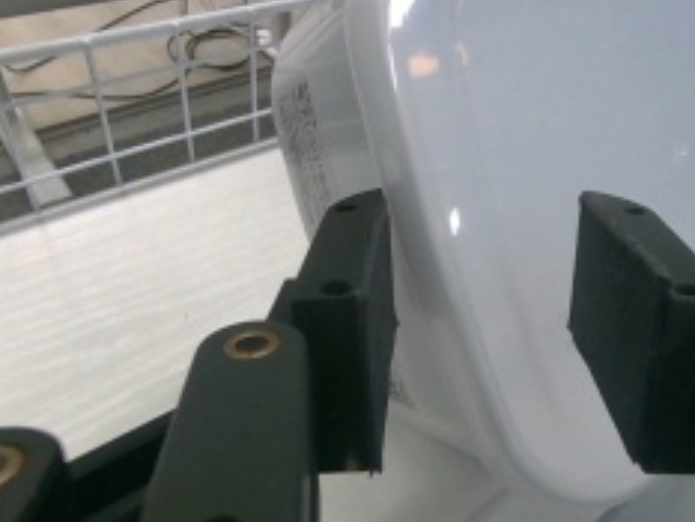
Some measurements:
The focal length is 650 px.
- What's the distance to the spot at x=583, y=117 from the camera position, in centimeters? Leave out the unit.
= 12.8
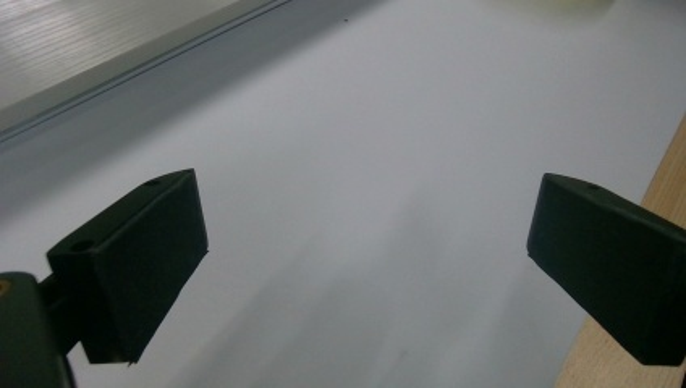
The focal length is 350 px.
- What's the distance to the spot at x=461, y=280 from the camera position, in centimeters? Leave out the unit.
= 14.1
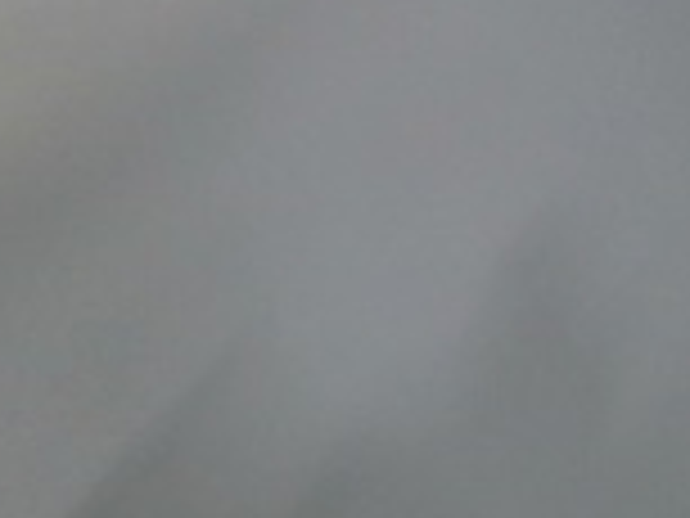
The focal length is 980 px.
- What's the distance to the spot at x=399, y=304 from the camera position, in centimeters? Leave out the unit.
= 15.0
